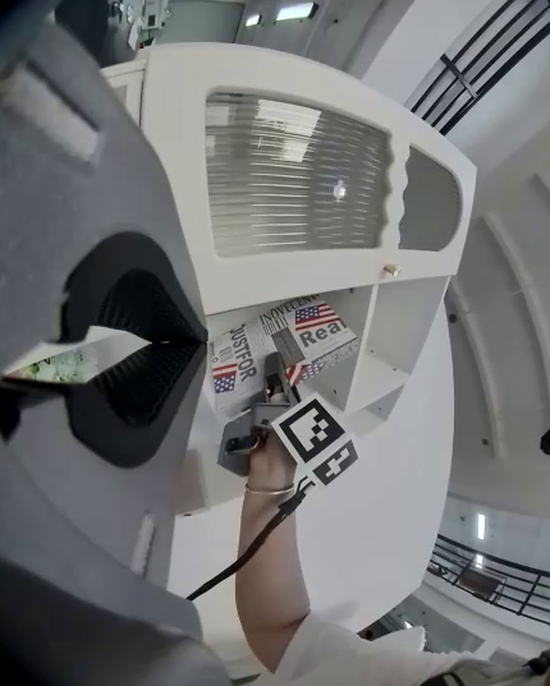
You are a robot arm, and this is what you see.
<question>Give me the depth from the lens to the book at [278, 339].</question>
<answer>It's roughly 36 cm from the lens.</answer>
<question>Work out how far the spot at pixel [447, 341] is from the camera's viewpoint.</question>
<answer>Looks like 138 cm.</answer>
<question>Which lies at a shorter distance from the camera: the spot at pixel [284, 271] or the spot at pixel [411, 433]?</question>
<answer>The spot at pixel [284, 271], it seems.</answer>
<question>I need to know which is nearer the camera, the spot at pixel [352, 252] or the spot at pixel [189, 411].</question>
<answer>The spot at pixel [189, 411], I think.</answer>
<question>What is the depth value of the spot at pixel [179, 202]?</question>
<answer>15 cm or so.</answer>
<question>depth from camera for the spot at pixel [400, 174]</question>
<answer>Its depth is about 19 cm.</answer>
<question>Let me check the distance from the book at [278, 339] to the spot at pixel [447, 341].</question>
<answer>Straight line: 188 cm.</answer>
